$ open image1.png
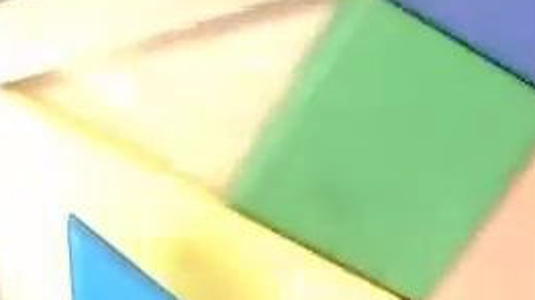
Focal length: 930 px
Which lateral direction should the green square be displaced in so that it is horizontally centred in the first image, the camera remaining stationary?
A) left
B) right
A
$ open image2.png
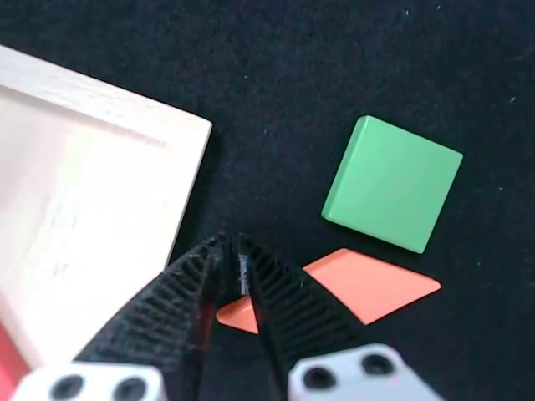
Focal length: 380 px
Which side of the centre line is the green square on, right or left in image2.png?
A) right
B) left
A
